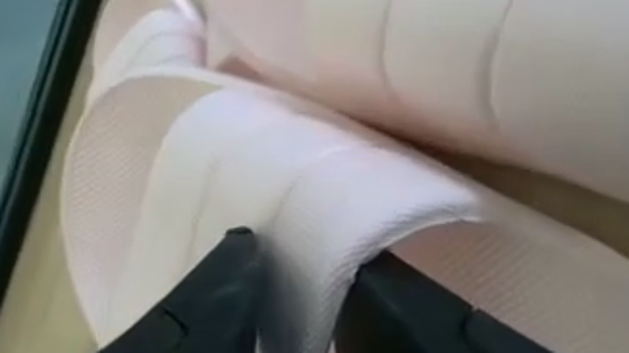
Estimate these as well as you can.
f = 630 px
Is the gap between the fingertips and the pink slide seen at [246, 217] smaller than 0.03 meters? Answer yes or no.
yes
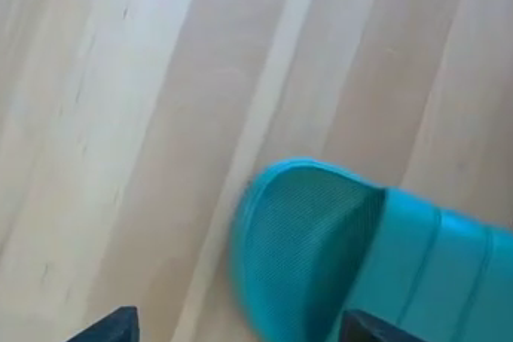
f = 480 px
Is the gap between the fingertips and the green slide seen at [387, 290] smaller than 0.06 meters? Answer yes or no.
no
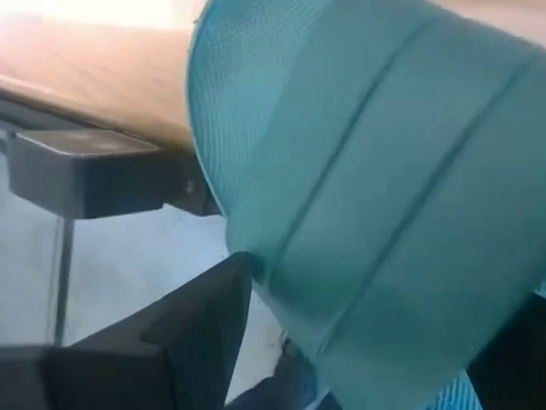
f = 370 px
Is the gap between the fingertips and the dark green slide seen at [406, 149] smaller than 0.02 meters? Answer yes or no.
no
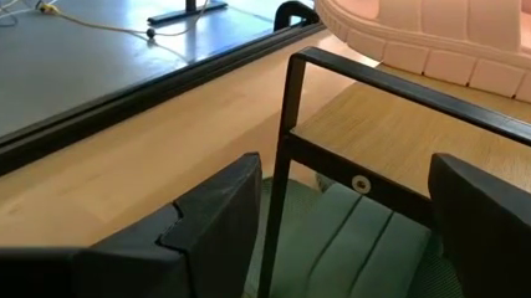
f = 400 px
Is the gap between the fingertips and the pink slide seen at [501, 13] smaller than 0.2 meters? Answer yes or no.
yes
